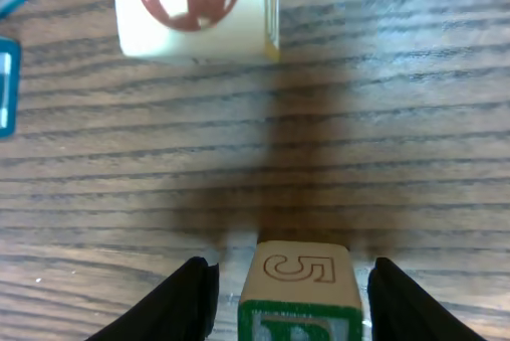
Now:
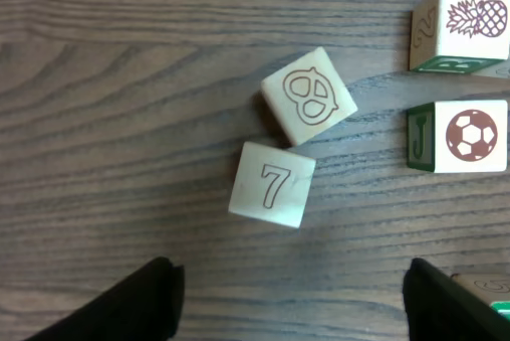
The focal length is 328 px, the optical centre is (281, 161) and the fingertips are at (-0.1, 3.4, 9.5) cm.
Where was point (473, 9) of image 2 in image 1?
out of view
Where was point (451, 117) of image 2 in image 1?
out of view
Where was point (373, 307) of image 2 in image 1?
[145, 277]
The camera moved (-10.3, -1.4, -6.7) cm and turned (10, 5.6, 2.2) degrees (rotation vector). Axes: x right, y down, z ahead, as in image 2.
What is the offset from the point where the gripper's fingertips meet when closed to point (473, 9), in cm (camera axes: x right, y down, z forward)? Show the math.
In image 1: out of view, so can't triangulate
Estimated depth ≈ 12.9 cm
Right of the camera = (x − centre x) × depth ÷ focal length = (473 − 281) × 12.9 ÷ 328 = 7.6 cm
Down from the camera = (y − centre y) × depth ÷ focal length = (9 − 161) × 12.9 ÷ 328 = -6.0 cm
From the fingertips = (right, down, depth) − fingertips = (7.6, -6.0, 12.9) − (-0.1, 3.4, 9.5) = (7.7, -9.4, 3.4) cm
Between the fingers? no
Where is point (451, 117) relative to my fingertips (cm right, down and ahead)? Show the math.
In image 1: out of view, so can't triangulate
Estimated depth ≈ 13.1 cm
Right of the camera = (x − centre x) × depth ÷ focal length = (451 − 281) × 13.1 ÷ 328 = 6.8 cm
Down from the camera = (y − centre y) × depth ÷ focal length = (117 − 161) × 13.1 ÷ 328 = -1.8 cm
From the fingertips = (right, down, depth) − fingertips = (6.8, -1.8, 13.1) − (-0.1, 3.4, 9.5) = (6.9, -5.2, 3.6) cm
Between the fingers? no
